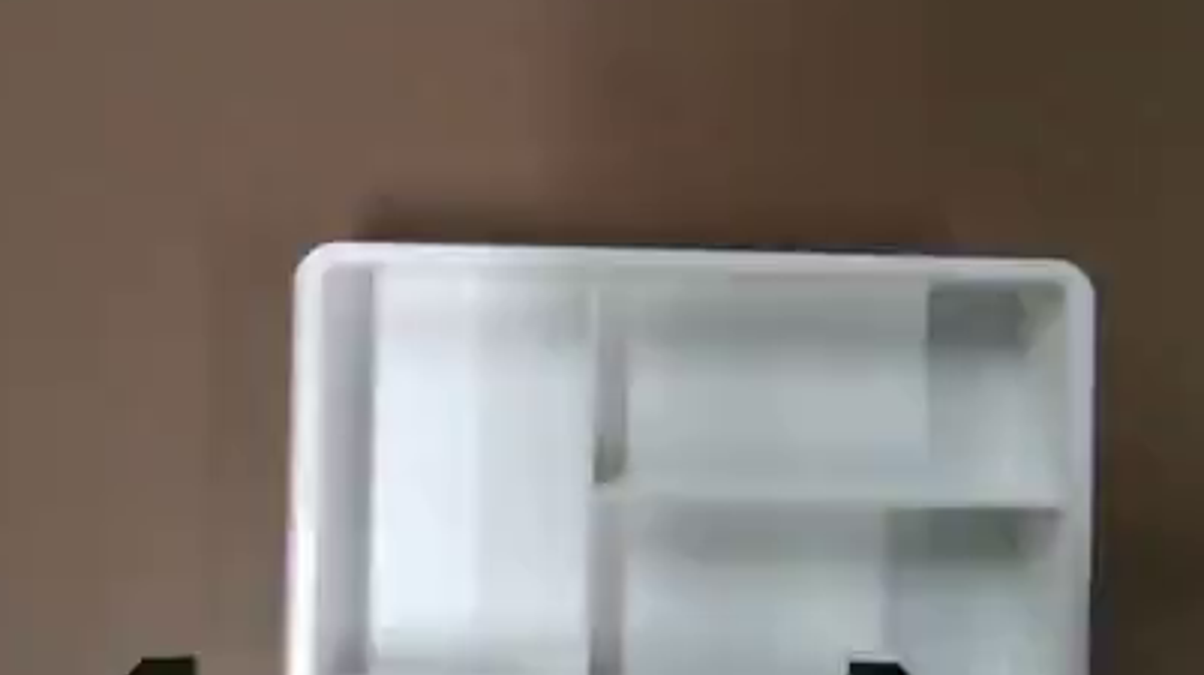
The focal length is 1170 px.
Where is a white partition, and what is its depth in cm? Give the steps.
Position in the image: (695, 490)
Endpoints: (290, 490), (1095, 505)
Span in pixels = sqrt((1095 - 290)**2 + (505 - 490)**2) = 805 px
Physical span ~ 23.8 cm
Distance = focal length * physical span / span in pixels = 1170 * 23.8 / 805 = 34.6 cm
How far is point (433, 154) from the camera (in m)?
0.380
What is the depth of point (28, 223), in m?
0.379
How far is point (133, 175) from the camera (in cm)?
37.9
